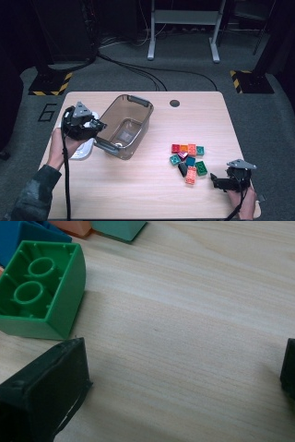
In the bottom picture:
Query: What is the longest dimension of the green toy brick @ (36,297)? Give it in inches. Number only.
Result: 2.0
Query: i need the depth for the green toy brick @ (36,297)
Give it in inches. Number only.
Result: 3.6
